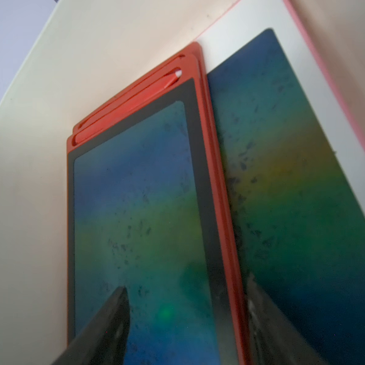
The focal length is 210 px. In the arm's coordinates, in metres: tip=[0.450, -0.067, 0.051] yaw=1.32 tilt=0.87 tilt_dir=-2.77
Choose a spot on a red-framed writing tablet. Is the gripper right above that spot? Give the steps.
Red-framed writing tablet: at (137, 222)
Spot straight below the gripper: (205, 288)
Offset right in the picture ≈ -0.052 m
Offset up in the picture ≈ 0.032 m
Picture right, in the arm's axes = (cos(yaw), sin(yaw)) = (cos(1.32), sin(1.32)) = (0.248, 0.969)
Picture up, in the arm's axes = (-sin(yaw), cos(yaw)) = (-0.969, 0.248)
Move = offset right × picture right + offset up × picture up = -0.052 × (0.248, 0.969) + 0.032 × (-0.969, 0.248) = (-0.044, -0.042) m
New position = tip + move = (0.450, -0.067) + (-0.044, -0.042) = (0.406, -0.109) m
Length of the move = √((-0.044)² + (-0.042)²) = 0.061 m
Lined up (within 0.02 m)? 0.061 ≥ 0.02, so no
